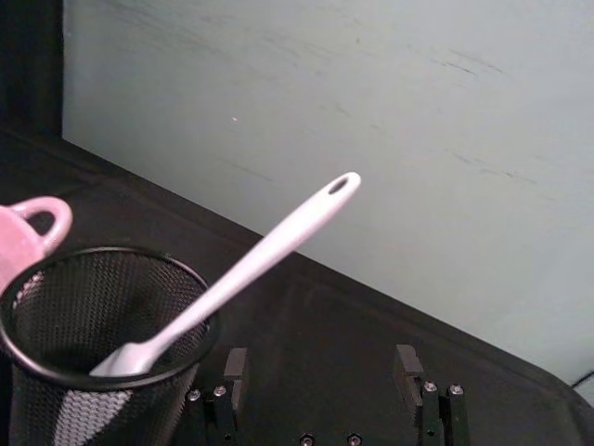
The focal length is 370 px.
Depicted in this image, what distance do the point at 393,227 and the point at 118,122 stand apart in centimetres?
65.5

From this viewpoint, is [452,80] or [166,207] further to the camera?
[452,80]

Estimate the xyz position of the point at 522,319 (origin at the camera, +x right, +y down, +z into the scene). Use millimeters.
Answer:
(456, 193, 734)

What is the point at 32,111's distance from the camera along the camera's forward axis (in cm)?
82.2

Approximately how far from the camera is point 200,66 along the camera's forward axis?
2.325ft

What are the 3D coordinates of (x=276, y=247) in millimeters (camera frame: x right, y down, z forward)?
(-9, 11, 166)

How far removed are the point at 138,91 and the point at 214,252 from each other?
0.541 meters

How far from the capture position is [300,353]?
0.329 meters

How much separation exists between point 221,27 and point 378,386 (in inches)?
25.27

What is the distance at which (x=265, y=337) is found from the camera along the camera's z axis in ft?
1.079

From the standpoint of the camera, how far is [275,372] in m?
0.306

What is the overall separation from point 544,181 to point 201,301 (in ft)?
2.114

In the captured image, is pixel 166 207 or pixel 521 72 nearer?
pixel 166 207

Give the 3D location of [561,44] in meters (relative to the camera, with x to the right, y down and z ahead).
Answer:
(0.386, -0.262, 0.528)

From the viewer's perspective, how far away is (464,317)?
77.4 centimetres

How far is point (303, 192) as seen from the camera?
0.760m

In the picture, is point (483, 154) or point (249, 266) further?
point (483, 154)

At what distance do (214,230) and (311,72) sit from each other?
14.62 inches

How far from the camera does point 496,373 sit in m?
0.396

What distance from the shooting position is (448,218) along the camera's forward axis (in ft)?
2.263

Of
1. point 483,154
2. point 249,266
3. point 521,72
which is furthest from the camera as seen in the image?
point 483,154

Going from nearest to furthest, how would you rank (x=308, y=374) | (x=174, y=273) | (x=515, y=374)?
(x=174, y=273) < (x=308, y=374) < (x=515, y=374)

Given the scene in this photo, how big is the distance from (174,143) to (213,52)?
21.8 cm
